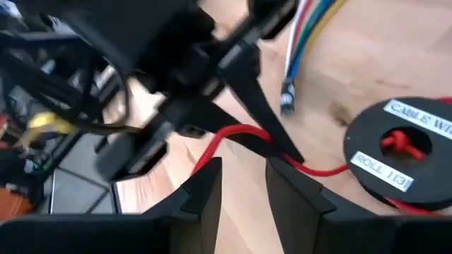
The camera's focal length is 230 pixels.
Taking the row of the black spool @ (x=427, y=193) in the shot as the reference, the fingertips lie above it.
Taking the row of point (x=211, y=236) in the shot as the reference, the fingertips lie above it.
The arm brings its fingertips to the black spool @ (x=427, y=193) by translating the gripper 9.8 cm to the right, 2.1 cm down and 0.6 cm forward.
